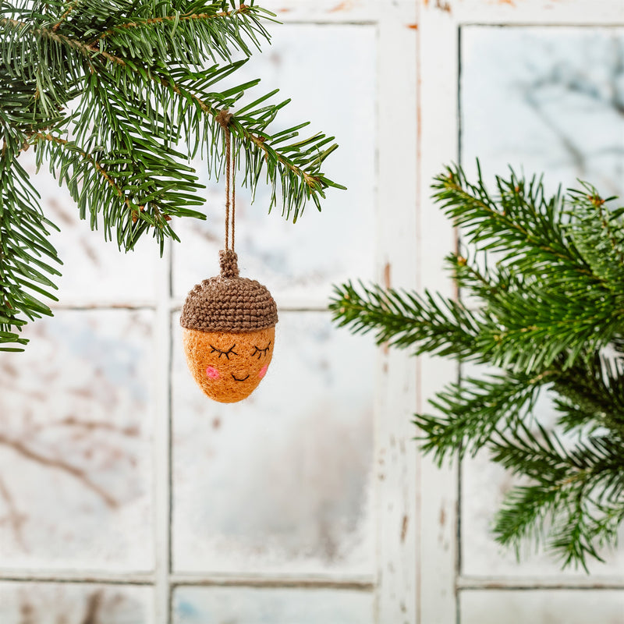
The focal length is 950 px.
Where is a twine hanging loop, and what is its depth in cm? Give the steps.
Location: (229, 177)
Edge pixels: (226, 108), (232, 250)
Size in pixels = √((232 − 226)² + (250 − 108)²) = 142 px
Real size ≈ 7.4 cm
Depth = focal length × real size ÷ size in pixels = 950 × 7.4 ÷ 142 = 49.5 cm
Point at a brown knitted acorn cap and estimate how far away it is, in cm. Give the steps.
Location: (228, 302)
Edge pixels: (184, 303), (274, 302)
Size in pixels = √((274 − 184)² + (303 − 302)²) = 90 px
Real size ≈ 4.5 cm
Depth = focal length × real size ÷ size in pixels = 950 × 4.5 ÷ 90 = 47.5 cm
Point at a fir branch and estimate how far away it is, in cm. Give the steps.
Location: (407, 319)
Edge pixels: (331, 302), (476, 336)
Size in pixels = √((476 − 331)² + (336 − 302)²) = 149 px
Real size ≈ 9.5 cm
Depth = focal length × real size ÷ size in pixels = 950 × 9.5 ÷ 149 = 60.6 cm
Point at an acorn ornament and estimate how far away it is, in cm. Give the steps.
Location: (229, 317)
Edge pixels: (227, 111), (229, 402)
Size in pixels = √((229 − 227)² + (402 − 111)²) = 291 px
Real size ≈ 14.3 cm
Depth = focal length × real size ÷ size in pixels = 950 × 14.3 ÷ 291 = 46.7 cm
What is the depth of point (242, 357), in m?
0.461
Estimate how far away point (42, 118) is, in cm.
39.3
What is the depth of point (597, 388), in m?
0.569
